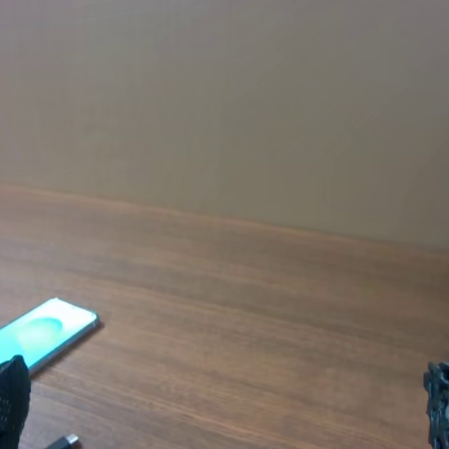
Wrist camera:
fingertip approach distance the phone: 24 centimeters.
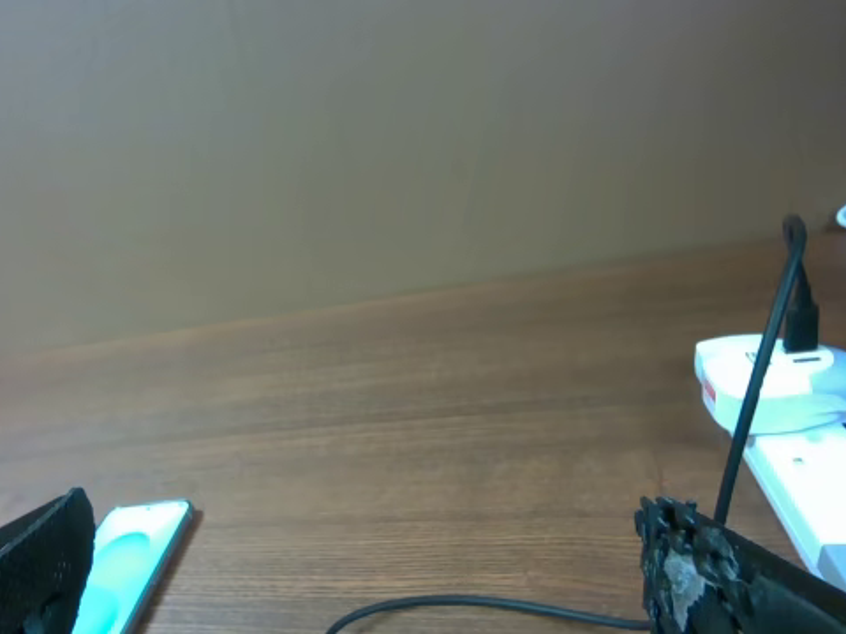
fingertip approach distance the phone: 21 centimeters.
